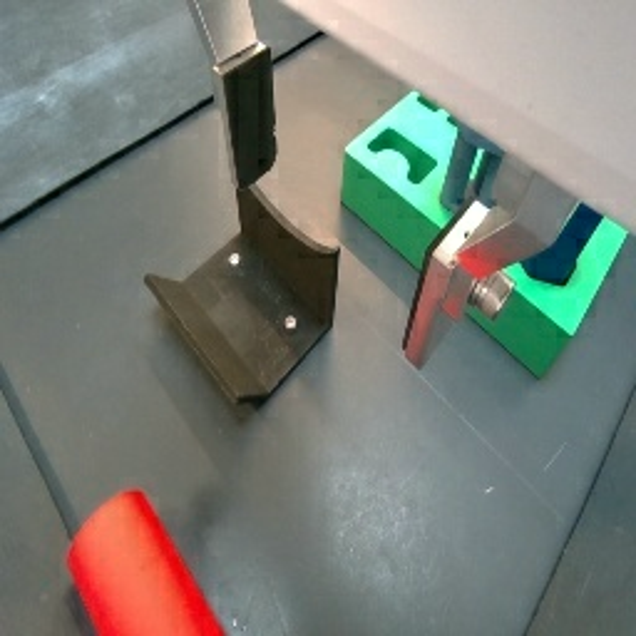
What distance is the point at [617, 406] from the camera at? about 315 mm
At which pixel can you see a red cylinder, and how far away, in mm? [137, 572], 210 mm
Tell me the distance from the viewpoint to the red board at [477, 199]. can't see any red board
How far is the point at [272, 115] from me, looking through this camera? about 160 mm
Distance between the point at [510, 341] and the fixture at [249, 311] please about 225 mm
